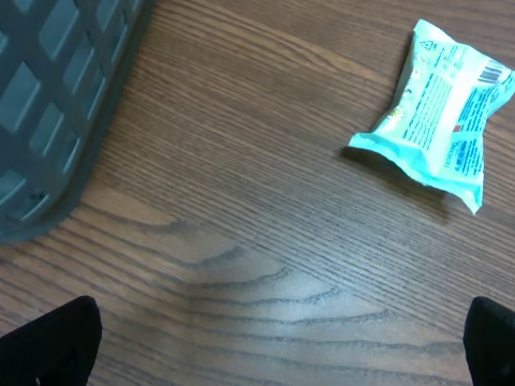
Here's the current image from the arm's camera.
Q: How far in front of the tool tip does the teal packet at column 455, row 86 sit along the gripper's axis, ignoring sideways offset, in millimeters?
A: 166mm
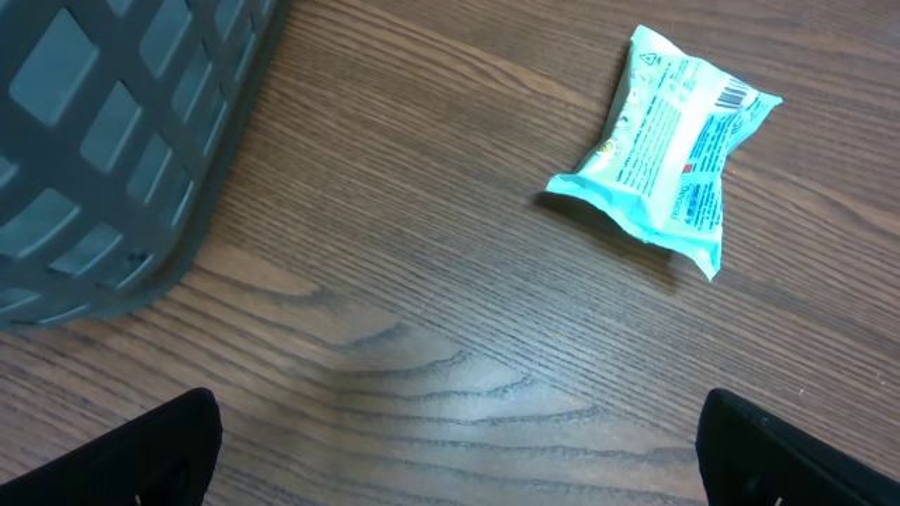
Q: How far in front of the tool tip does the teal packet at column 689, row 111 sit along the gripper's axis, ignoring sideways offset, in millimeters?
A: 167mm
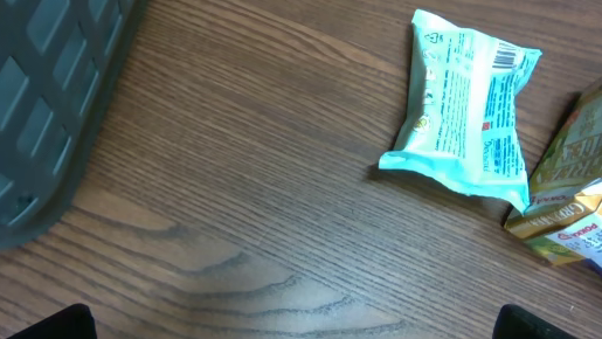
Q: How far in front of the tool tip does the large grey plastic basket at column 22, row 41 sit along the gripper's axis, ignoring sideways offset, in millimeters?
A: 60mm
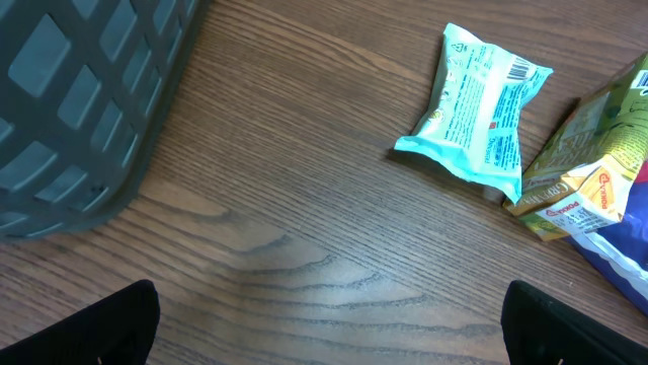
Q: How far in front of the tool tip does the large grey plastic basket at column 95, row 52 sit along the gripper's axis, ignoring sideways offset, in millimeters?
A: 60mm
